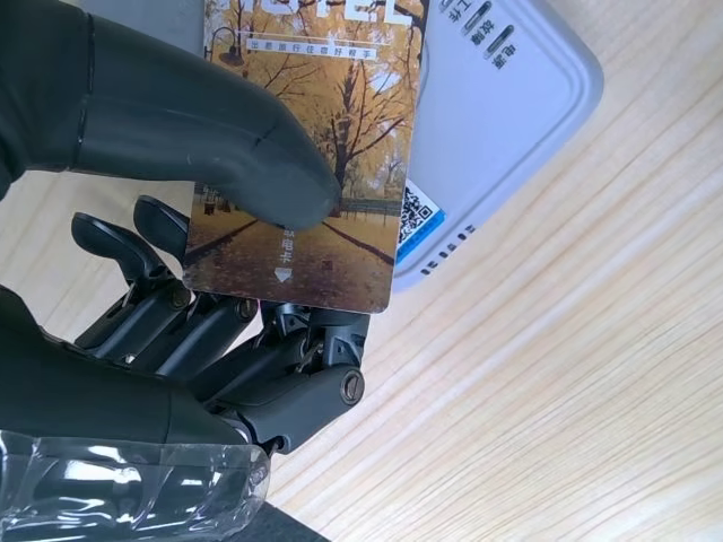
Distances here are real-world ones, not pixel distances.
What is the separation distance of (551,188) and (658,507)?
0.163 m

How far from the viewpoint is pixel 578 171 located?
16.9cm

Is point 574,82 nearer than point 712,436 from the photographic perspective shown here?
Yes

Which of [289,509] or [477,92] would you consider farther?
[289,509]

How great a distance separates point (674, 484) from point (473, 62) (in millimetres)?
202

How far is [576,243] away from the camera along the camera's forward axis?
7.04 inches

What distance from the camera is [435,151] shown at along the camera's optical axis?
0.161 m

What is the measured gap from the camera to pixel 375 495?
0.230 metres

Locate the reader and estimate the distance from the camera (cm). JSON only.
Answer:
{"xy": [510, 113], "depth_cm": 15.5}

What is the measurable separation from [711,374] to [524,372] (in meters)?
0.070

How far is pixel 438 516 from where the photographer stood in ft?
0.770

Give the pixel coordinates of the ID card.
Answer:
(316, 125)

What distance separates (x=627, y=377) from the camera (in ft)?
0.660

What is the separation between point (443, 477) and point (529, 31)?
18.2 centimetres

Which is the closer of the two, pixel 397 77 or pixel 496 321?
pixel 397 77

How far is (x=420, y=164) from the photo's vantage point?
162 mm

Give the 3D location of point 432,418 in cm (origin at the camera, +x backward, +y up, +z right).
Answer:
(-21.2, -6.4, 3.0)

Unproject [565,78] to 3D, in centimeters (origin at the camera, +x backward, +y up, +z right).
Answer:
(-15.2, 5.8, 6.1)

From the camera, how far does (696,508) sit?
0.752 ft
